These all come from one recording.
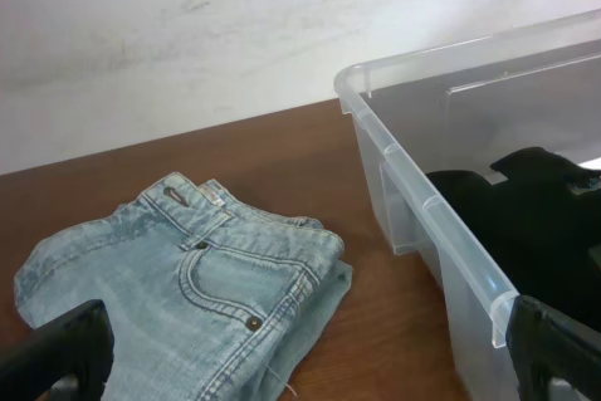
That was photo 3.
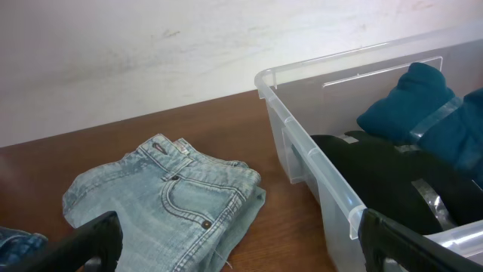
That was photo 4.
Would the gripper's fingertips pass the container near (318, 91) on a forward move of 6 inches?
No.
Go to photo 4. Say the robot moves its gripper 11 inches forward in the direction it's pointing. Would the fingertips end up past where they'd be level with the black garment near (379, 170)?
Yes.
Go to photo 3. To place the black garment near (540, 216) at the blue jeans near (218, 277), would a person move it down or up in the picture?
Down.
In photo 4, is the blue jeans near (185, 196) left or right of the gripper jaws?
Left.
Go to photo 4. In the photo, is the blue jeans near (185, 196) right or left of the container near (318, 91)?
Left.
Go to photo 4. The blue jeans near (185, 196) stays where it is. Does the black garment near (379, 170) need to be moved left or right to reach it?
Left.
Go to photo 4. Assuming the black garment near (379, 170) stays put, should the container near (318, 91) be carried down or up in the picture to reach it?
Down.
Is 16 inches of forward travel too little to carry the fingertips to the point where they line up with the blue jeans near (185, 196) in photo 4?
No.
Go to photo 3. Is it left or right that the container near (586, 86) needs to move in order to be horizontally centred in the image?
Left.
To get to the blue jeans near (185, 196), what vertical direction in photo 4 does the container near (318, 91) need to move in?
Down.
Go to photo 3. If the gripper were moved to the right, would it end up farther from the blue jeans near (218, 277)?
Yes.
